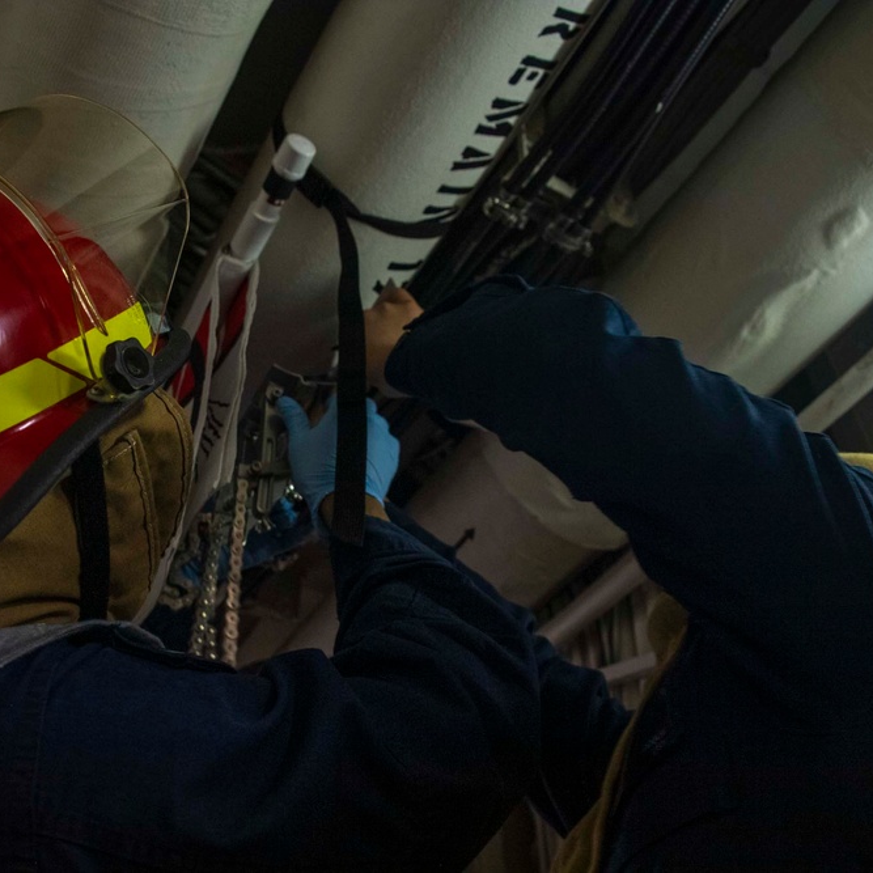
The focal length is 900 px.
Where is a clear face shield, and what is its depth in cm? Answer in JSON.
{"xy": [76, 204], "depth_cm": 59.8}
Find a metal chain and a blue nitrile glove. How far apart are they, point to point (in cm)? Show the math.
Metal chain: at (234, 573), depth ≈ 67.2 cm
Blue nitrile glove: at (325, 448), depth ≈ 80.0 cm
Difference across the image ≈ 11.4 cm
Depth difference = 80.0 - 67.2 = 12.8 cm
Distance = √(difference across the image² + depth difference²) = √(11.4² + 12.8²) = 17.1 cm
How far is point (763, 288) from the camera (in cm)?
77.9
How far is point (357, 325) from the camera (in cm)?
78.1
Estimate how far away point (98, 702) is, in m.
0.445
